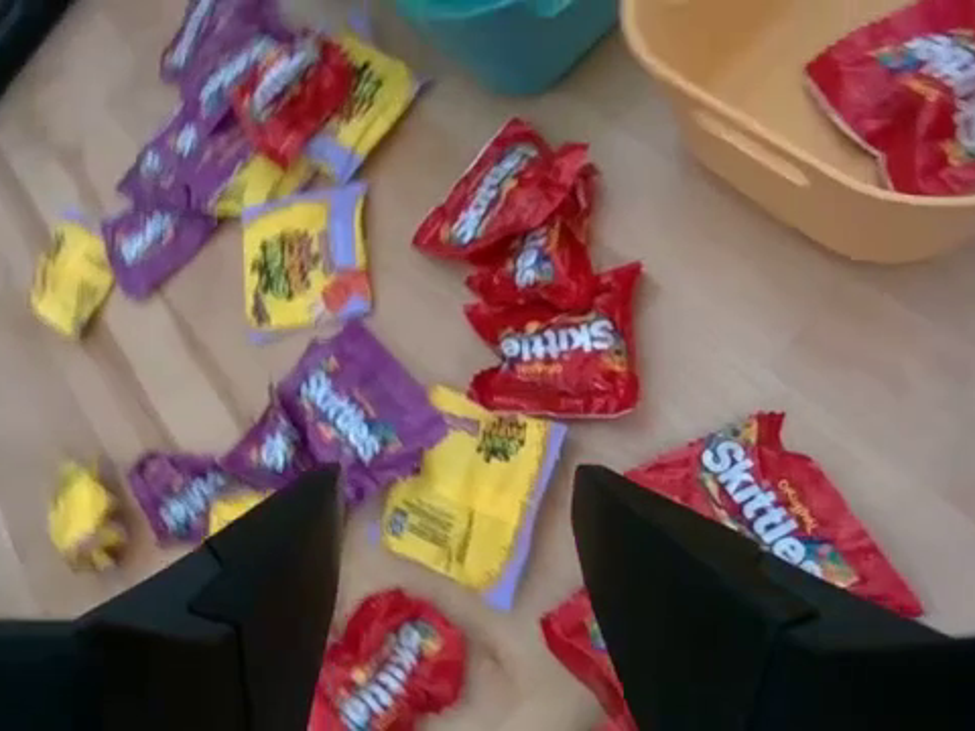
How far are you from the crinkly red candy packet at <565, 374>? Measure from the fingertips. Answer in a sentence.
It's 0.174 m.
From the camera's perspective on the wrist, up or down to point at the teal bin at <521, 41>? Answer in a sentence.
Nudge it up.
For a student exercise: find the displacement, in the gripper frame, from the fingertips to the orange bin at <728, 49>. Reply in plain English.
To get to the orange bin at <728, 49>: 0.133 m to the right, 0.087 m up and 0.216 m forward.
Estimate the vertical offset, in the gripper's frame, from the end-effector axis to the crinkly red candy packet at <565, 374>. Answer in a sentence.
The gripper's vertical error to the crinkly red candy packet at <565, 374>, expressed in its own frame, is 0.041 m down.
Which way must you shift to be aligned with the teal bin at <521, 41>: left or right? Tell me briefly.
Right for the teal bin at <521, 41>.
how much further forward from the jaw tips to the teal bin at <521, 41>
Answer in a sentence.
It's 0.223 m.
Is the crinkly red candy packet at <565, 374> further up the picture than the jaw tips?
Yes.
